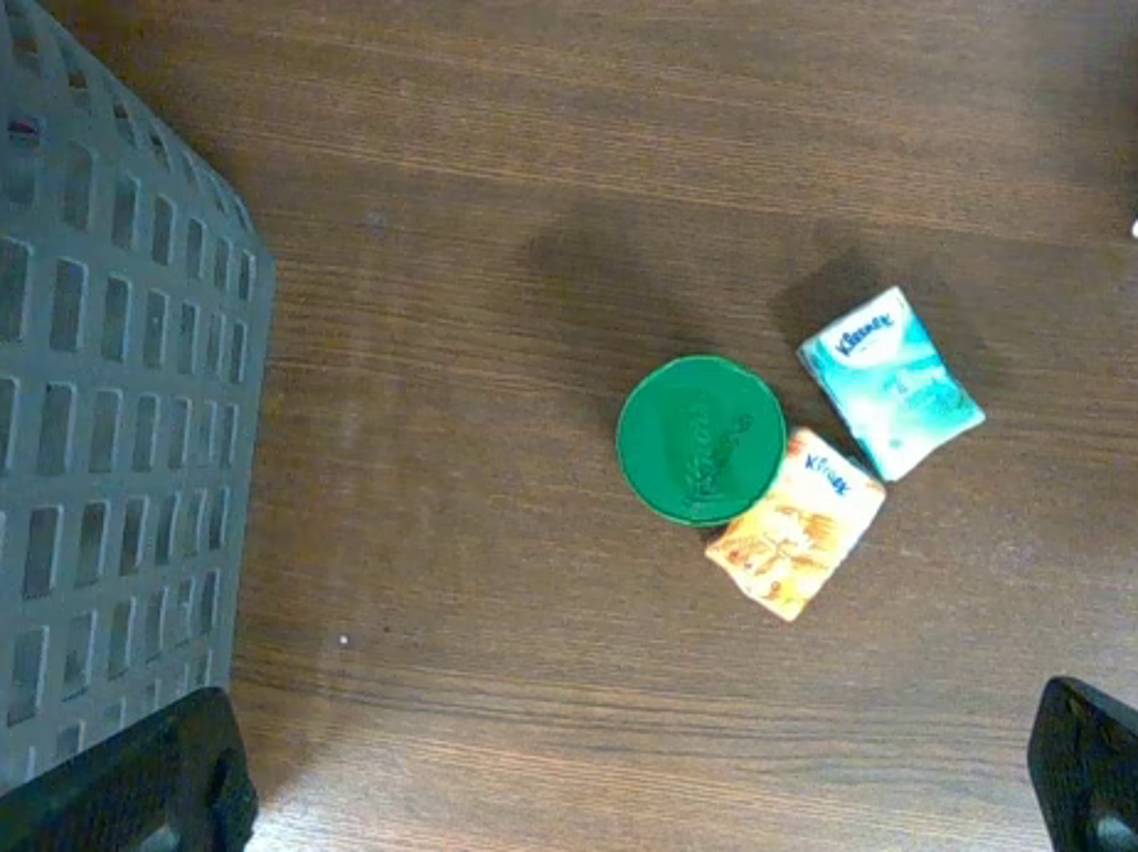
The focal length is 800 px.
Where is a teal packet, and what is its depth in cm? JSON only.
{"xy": [873, 360], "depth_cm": 36.1}
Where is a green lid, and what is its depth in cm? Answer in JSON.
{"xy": [703, 432], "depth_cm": 31.0}
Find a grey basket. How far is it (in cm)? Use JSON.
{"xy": [62, 267], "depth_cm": 24.0}
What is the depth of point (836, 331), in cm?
36.4
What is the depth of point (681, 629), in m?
0.39
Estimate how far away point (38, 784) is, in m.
0.07
